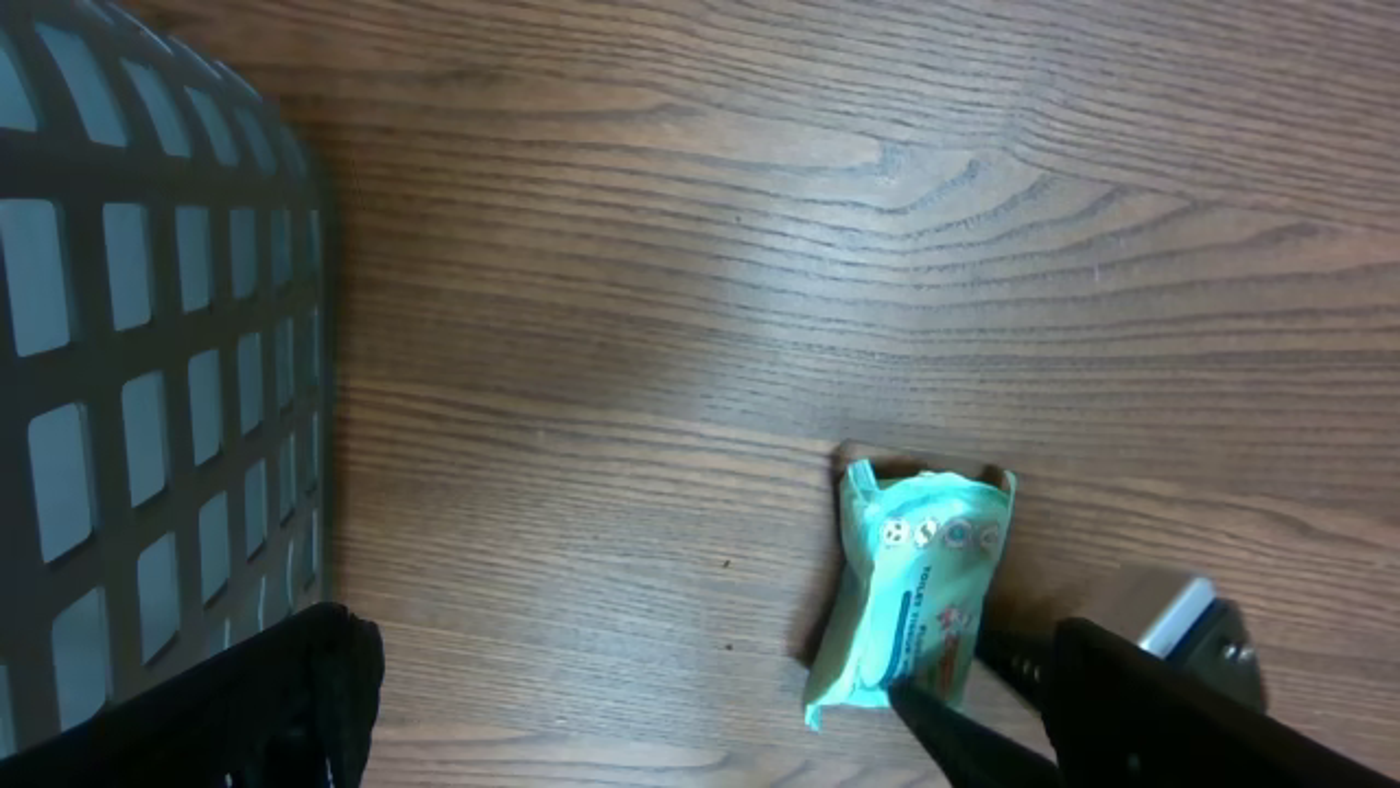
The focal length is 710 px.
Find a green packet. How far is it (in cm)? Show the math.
Location: (926, 524)
Edges: (840, 588), (980, 612)
Apparent size = √((980 − 840)² + (612 − 588)²) = 142 px
True size ≈ 6.0 cm
Depth = focal length × true size / apparent size = 710 × 6.0 / 142 = 30.0 cm
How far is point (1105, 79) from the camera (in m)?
0.269
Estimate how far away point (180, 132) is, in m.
0.159
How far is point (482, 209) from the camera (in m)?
0.271
